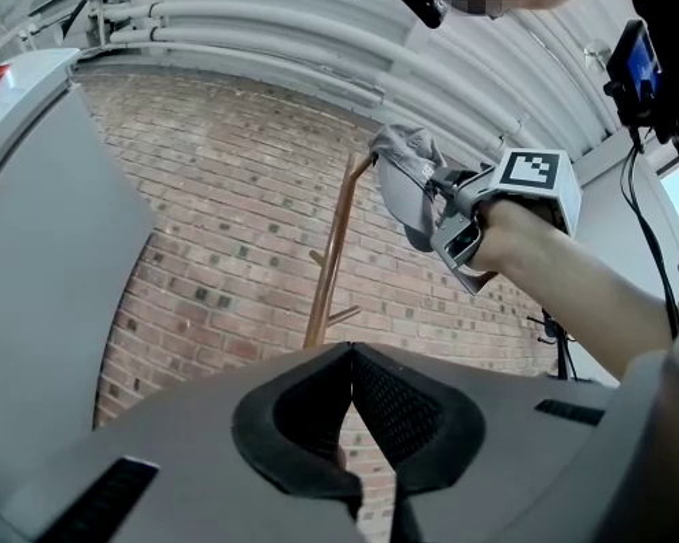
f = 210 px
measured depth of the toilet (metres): not in frame
farther from viewpoint the cap vs the spot at pixel (244, 292): spot at pixel (244, 292)
